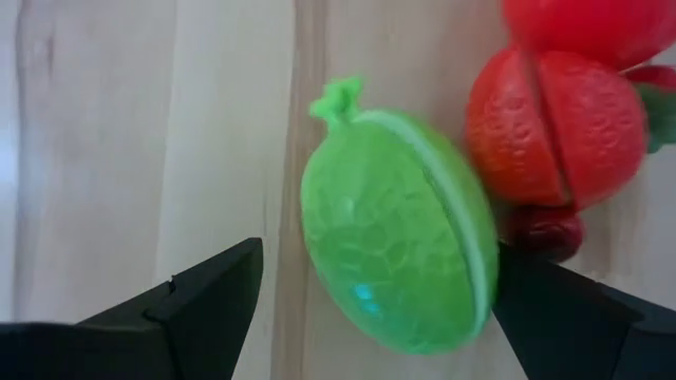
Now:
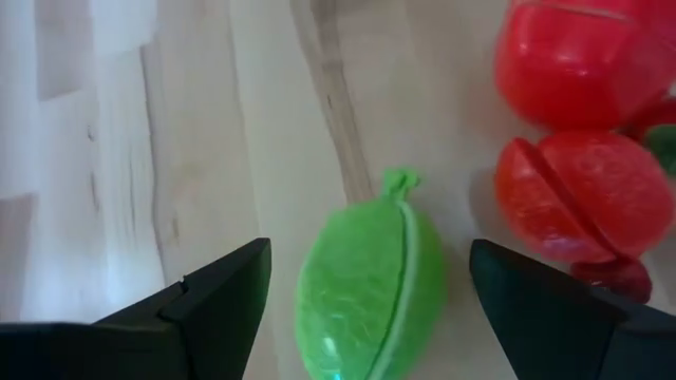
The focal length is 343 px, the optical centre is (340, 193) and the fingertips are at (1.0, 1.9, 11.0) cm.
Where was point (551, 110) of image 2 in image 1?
[551, 26]
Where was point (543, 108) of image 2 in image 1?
[541, 23]
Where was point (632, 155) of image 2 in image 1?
[627, 92]
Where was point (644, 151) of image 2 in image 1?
[637, 93]
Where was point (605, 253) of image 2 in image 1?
[563, 196]
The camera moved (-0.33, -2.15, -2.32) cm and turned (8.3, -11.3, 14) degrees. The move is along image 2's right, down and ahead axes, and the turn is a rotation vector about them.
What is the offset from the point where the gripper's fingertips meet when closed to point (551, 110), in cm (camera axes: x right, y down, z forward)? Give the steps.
Same point in image 1: (551, 26)
Lens distortion: small
Corrected for the turn = (551, 26) rotated by (-8.3, 11.3, -14) degrees = (590, 9)
Parallax in y = 9 − 110 = -101 px
Pixels from centre = 9 − 193 = -184 px
Depth = (focal length × move down − pixels from centre × move ahead) / parallax = (343 × (-2.15) − (-184) × (-2.32)) / (-101) = (-737.45 − 426.88) / (-101) = -1164.33 / (-101) = 11.5 cm
Right of the camera = (x − centre x) × depth / focal length = (551 − 340) × 11.5 / 343 = 7.1 cm
Down from the camera = (y − centre y) × depth / focal length = (110 − 193) × 11.5 / 343 = -2.8 cm
Offset = (right, down, depth) − fingertips = (7.1, -2.8, 11.5) − (1.0, 1.9, 11.0) = (6.1, -4.7, 0.5) cm
If I closed now, would that point be between the fingertips? no
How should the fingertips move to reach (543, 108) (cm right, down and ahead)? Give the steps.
Same point in image 1: (541, 23)
Lens distortion: small
Corrected for the turn = (541, 23) rotated by (-8.3, 11.3, -14) degrees = (577, 10)
Parallax in y = 10 − 108 = -98 px
Pixels from centre = 10 − 193 = -183 px
Depth = (focal length × move down − pixels from centre × move ahead) / parallax = (343 × (-2.15) − (-183) × (-2.32)) / (-98) = (-737.45 − 424.56) / (-98) = -1162.01 / (-98) = 11.9 cm
Right of the camera = (x − centre x) × depth / focal length = (543 − 340) × 11.9 / 343 = 7.0 cm
Down from the camera = (y − centre y) × depth / focal length = (108 − 193) × 11.9 / 343 = -2.9 cm
Offset = (right, down, depth) − fingertips = (7.0, -2.9, 11.9) − (1.0, 1.9, 11.0) = (6.0, -4.8, 0.9) cm
If I closed now, would that point be between the fingertips? no
